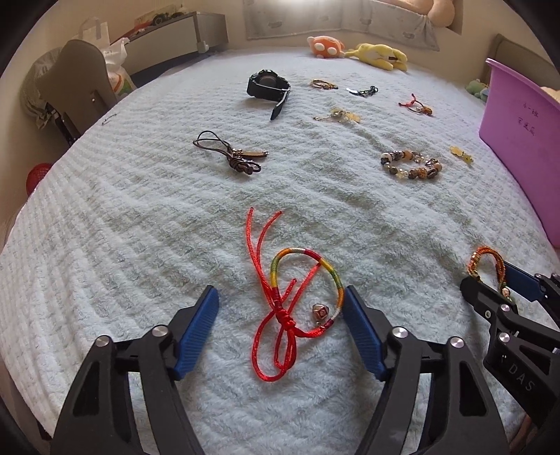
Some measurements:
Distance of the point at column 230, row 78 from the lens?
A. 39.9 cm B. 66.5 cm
A
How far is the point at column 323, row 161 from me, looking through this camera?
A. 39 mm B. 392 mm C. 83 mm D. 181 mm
D
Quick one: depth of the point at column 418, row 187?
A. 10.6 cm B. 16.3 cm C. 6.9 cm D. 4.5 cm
B
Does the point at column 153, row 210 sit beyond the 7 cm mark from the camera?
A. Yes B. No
A
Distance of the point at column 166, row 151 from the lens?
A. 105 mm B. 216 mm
B
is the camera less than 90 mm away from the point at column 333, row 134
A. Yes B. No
B
